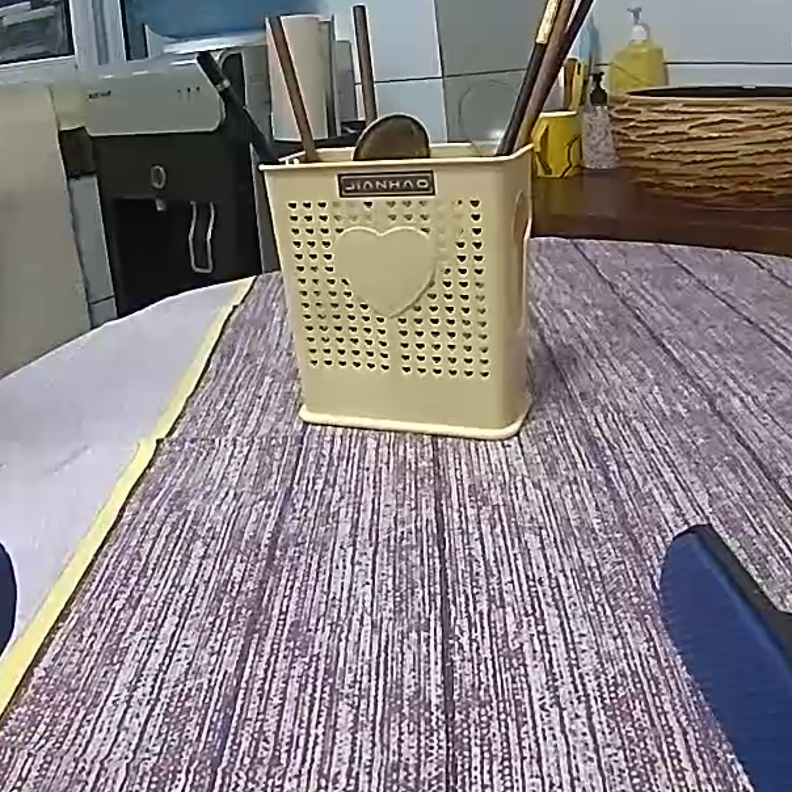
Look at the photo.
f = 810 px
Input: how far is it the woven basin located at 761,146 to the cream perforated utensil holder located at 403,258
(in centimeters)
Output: Taking depth into account, the woven basin located at 761,146 and the cream perforated utensil holder located at 403,258 are 65.3 centimetres apart.
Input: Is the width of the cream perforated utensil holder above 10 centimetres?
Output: Yep
